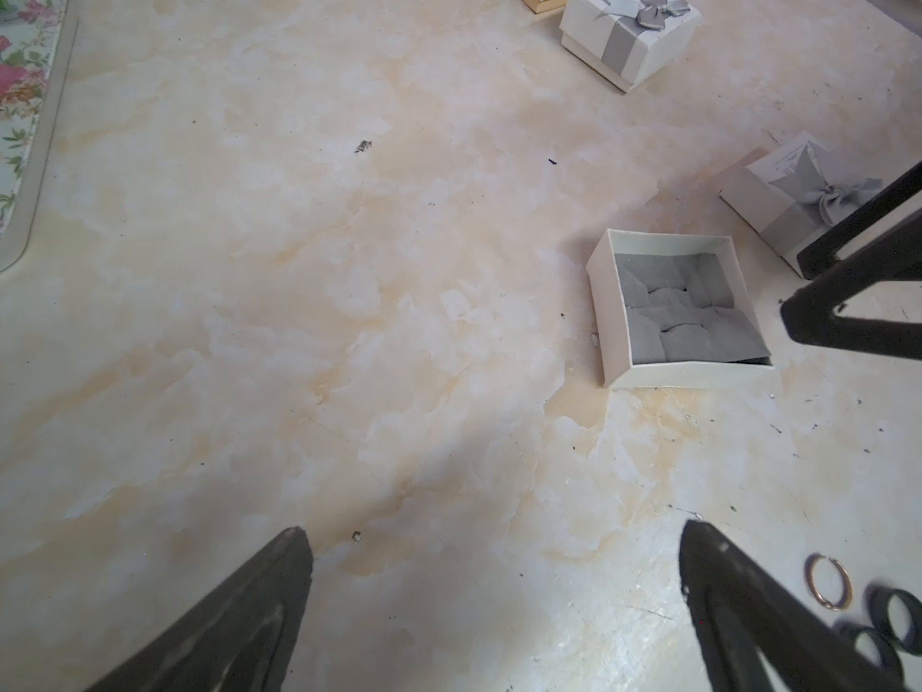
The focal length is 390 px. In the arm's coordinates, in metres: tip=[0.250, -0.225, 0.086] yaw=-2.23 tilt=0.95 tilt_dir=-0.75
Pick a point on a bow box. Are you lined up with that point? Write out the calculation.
Bow box: pixel (627, 37)
Going straight down, the gripper lands at: (468, 546)
Error right in the picture ≈ 0.099 m
Error up in the picture ≈ 0.295 m
Picture right, in the arm's axes = (cos(yaw), sin(yaw)) = (cos(-2.23), sin(-2.23)) = (-0.612, -0.790)
Picture up, in the arm's axes = (-sin(yaw), cos(yaw)) = (0.790, -0.612)
Move = error right × picture right + error up × picture up = 0.099 × (-0.612, -0.790) + 0.295 × (0.790, -0.612) = (0.172, -0.259) m
Goal = tip + move = (0.250, -0.225) + (0.172, -0.259) = (0.422, -0.484) m
Length of the move = √(0.172² + (-0.259)²) = 0.311 m
Lined up (within 0.02 m)? 0.311 ≥ 0.02, so no
